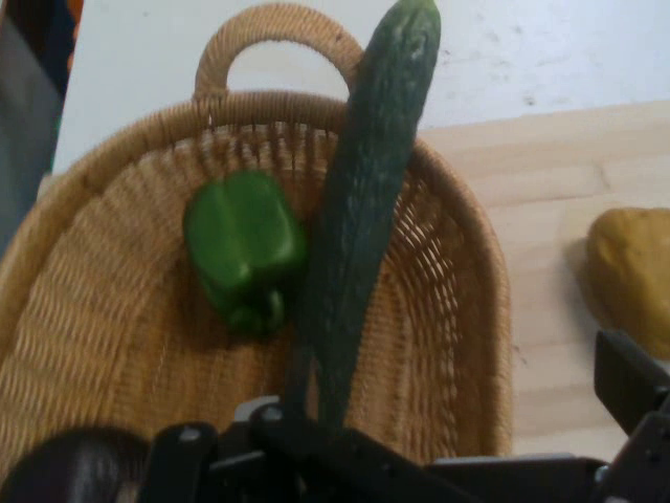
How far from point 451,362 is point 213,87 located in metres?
0.208

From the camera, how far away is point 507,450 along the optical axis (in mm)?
293

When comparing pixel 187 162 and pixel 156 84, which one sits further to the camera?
pixel 156 84

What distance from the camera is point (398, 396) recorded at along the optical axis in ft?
1.176

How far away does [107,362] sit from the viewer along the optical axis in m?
0.372

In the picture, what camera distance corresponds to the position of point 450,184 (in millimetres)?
341

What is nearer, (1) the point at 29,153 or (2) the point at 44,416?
(2) the point at 44,416

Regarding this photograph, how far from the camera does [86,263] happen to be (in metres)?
0.375

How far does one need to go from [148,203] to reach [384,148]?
0.525ft

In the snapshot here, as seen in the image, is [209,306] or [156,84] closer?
[209,306]

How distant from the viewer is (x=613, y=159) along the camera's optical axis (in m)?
0.441

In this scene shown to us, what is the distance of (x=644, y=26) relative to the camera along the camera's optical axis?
508 mm

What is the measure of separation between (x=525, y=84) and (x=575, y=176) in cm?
9.5

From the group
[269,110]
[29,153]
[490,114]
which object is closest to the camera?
[269,110]

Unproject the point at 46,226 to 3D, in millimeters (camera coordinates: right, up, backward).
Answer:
(-160, 13, -355)

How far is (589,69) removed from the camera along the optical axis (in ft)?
1.610

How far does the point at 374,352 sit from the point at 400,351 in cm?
1.5

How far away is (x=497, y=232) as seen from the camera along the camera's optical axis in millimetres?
418

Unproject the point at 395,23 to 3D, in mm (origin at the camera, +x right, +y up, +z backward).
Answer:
(30, 116, -326)

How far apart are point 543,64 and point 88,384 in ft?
1.304

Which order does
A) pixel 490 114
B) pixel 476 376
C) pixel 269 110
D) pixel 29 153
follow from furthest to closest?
pixel 29 153, pixel 490 114, pixel 269 110, pixel 476 376

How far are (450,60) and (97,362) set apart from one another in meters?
0.342

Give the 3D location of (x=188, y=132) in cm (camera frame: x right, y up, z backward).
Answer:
(-8.9, 7.2, -38.4)
